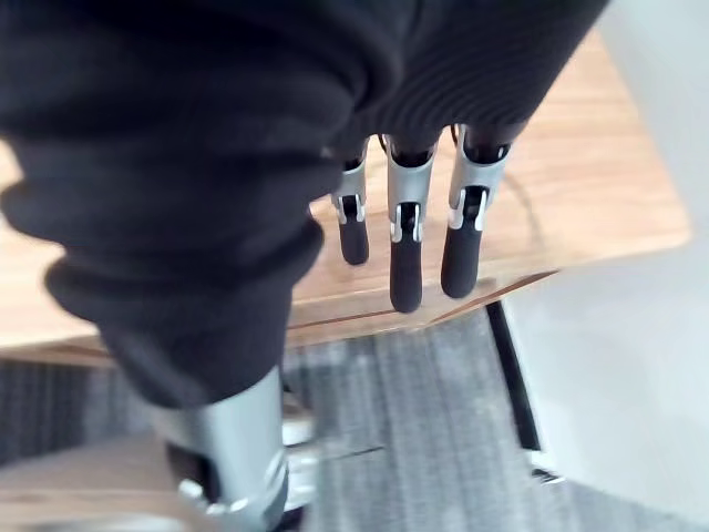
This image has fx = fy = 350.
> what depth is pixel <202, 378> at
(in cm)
8.1
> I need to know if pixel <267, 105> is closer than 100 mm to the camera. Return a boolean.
True
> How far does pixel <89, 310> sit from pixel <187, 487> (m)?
0.066
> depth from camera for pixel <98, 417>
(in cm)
63.2
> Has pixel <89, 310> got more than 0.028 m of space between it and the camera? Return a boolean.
True
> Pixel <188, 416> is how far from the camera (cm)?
8.7
